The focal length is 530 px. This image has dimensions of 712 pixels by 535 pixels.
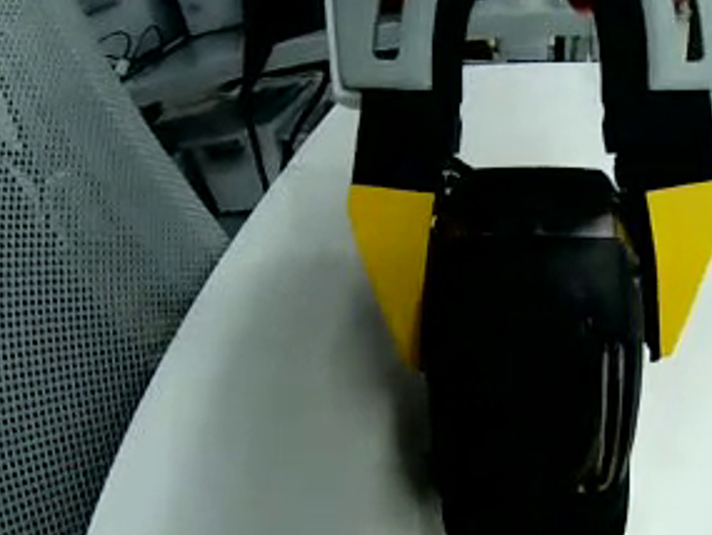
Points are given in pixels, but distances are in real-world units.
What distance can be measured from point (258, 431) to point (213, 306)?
82mm

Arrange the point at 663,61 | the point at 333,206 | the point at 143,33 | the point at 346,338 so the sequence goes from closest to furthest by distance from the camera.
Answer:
the point at 663,61 → the point at 346,338 → the point at 333,206 → the point at 143,33

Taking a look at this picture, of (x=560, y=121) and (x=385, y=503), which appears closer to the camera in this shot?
(x=385, y=503)

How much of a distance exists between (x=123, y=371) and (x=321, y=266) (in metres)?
0.11

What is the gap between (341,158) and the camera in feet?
1.13

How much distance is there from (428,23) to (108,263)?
0.623 feet

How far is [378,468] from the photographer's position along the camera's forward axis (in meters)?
0.16

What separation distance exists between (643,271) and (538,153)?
202 mm

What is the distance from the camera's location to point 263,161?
1333mm

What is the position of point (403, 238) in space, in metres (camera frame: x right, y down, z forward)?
(0.011, -0.007, 0.123)

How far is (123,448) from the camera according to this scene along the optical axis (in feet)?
0.62

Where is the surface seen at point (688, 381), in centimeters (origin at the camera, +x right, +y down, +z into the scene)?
(11.1, 3.8, 15.0)

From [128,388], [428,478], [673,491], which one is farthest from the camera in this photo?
[128,388]

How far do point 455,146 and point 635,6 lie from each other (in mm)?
54

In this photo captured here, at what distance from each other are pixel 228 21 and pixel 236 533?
4.303 feet

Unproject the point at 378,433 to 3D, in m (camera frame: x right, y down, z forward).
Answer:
(0.006, 0.054, 0.169)

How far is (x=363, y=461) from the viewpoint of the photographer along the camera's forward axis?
16.1 cm

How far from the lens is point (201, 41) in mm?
1317

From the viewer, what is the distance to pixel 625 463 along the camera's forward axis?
0.10 meters

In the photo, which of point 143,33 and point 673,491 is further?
point 143,33

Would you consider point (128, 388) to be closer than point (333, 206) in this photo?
Yes

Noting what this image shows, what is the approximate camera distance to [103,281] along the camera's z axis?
23.3cm

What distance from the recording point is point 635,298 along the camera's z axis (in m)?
0.09
